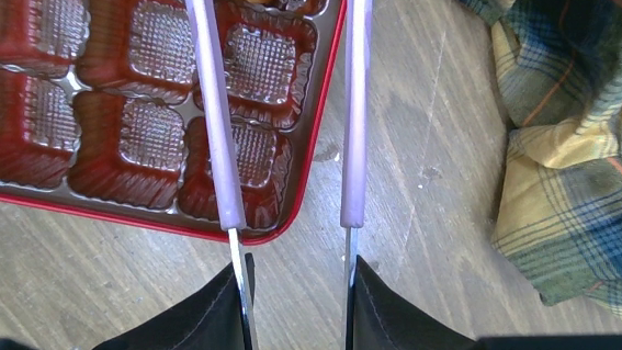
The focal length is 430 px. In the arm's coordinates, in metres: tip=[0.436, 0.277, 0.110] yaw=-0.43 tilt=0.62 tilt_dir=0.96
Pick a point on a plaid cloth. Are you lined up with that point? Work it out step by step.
Plaid cloth: pixel (573, 10)
Going straight down, the gripper lands at: (292, 237)
Offset right in the image ≈ 0.118 m
Offset up in the image ≈ 0.090 m
Image right, in the arm's axes = (cos(yaw), sin(yaw)) = (cos(-0.43), sin(-0.43)) = (0.909, -0.417)
Image up, in the arm's axes = (-sin(yaw), cos(yaw)) = (0.417, 0.909)
Move = offset right * image right + offset up * image up = 0.118 * (0.909, -0.417) + 0.090 * (0.417, 0.909) = (0.145, 0.033) m
Goal = tip + move = (0.436, 0.277) + (0.145, 0.033) = (0.581, 0.310) m
Distance to move = sqrt(0.145^2 + 0.033^2) = 0.149 m
Lined up (within 0.02 m)? 0.149 >= 0.02, so no
